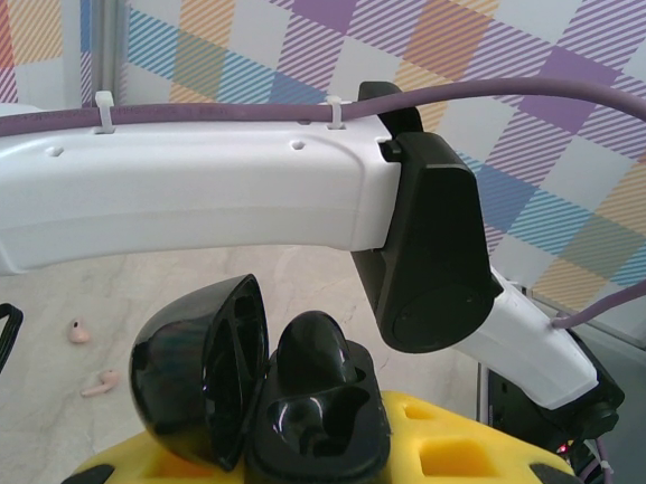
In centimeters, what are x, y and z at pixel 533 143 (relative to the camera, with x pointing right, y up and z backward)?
(30.1, 14.1, -63.3)

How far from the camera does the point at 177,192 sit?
177mm

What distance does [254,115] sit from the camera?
0.628ft

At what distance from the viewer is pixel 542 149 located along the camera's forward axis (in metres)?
0.633

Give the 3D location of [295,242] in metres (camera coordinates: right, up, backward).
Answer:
(-0.013, 0.000, -0.203)

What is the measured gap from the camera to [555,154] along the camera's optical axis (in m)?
0.631

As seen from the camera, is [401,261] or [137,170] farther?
[401,261]

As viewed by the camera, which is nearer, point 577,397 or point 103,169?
point 103,169

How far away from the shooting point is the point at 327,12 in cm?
63.5

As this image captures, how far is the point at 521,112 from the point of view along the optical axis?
61.9 centimetres

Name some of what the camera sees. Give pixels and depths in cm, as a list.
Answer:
- black charging case [324, 435]: 6.5 cm

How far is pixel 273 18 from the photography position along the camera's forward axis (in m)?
0.661

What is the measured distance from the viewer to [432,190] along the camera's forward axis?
0.574ft

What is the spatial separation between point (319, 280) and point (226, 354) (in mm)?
519

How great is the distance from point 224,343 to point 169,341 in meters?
0.011

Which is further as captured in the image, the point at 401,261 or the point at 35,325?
the point at 35,325

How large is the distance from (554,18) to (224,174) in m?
0.565

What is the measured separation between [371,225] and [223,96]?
2.052 feet
